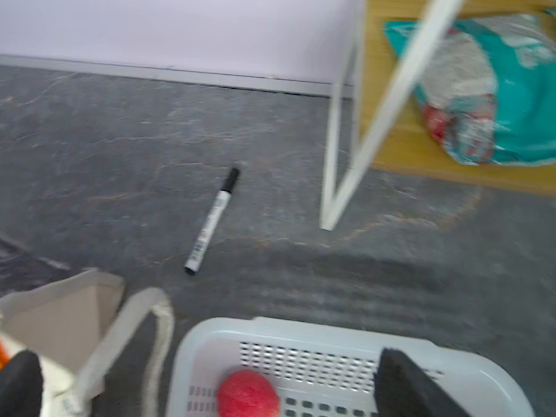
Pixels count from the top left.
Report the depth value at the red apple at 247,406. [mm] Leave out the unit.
367
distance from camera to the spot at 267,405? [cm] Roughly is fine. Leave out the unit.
37
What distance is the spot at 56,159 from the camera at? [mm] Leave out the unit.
507
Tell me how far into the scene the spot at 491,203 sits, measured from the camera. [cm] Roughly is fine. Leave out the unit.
52
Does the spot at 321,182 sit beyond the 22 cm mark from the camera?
yep
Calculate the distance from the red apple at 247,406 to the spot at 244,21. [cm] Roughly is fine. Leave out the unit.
41
